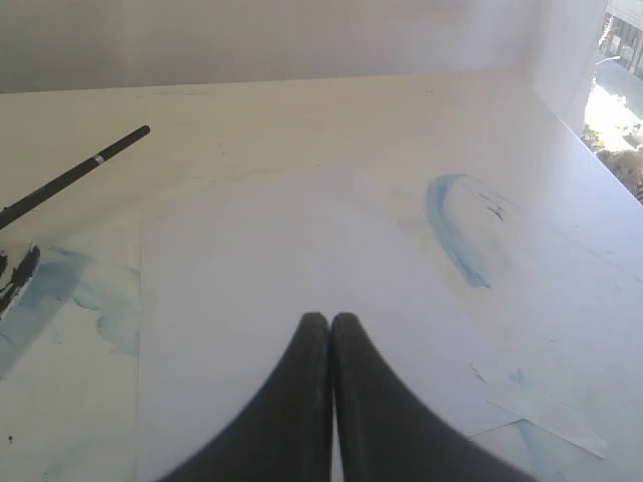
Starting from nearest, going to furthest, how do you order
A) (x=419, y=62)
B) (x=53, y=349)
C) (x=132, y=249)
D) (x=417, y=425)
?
(x=417, y=425), (x=53, y=349), (x=132, y=249), (x=419, y=62)

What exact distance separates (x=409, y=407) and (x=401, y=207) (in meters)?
0.36

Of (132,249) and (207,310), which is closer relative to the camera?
(207,310)

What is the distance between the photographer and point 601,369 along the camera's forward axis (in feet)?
0.97

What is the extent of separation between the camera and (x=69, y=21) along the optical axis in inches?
28.87

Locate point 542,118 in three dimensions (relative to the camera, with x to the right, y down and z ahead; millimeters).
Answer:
(250, -114, 563)

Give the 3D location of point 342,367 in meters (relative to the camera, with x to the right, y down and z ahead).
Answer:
(0.004, 0.028, 0.096)

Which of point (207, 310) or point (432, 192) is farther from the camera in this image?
point (432, 192)

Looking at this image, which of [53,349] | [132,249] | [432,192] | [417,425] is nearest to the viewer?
[417,425]

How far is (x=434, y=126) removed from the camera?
56.5 centimetres

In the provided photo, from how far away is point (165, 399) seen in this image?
0.29 m

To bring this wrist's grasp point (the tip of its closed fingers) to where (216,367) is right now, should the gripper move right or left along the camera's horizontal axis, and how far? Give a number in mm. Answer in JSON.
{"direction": "left", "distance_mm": 66}

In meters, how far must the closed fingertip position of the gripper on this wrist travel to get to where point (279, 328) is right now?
0.21

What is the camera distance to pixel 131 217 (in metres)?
0.44

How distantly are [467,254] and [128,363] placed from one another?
25.2cm

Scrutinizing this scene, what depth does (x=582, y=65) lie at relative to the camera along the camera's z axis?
0.80m

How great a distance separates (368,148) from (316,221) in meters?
0.14

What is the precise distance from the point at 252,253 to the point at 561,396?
0.761 ft

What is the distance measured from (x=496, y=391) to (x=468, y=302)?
69 mm

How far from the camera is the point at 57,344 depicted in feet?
1.07

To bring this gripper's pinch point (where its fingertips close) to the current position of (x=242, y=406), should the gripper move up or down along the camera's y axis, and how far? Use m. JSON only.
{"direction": "down", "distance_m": 0.073}

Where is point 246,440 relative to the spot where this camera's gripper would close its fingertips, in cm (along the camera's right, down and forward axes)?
(-1.2, -0.2, -4.9)

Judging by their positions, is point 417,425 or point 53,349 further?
point 53,349

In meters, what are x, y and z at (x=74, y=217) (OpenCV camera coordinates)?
(-0.220, -0.002, 0.448)

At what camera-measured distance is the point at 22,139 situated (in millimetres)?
589

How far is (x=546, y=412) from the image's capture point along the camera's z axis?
0.900ft

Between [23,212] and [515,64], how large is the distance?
0.72 meters
